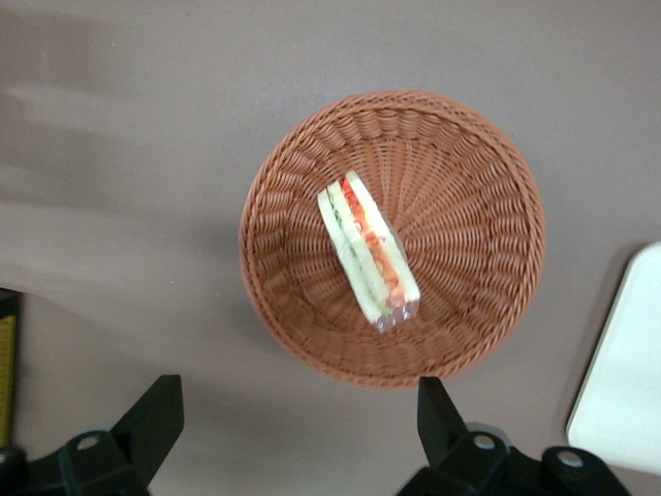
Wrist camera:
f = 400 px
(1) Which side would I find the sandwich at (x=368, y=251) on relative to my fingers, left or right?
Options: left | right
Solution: right
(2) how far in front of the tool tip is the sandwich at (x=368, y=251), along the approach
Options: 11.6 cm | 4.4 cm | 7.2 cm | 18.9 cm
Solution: 18.9 cm
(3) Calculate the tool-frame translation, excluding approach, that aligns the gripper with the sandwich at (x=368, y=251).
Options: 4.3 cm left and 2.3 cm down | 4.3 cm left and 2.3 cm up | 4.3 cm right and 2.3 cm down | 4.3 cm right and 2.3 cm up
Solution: 4.3 cm right and 2.3 cm up
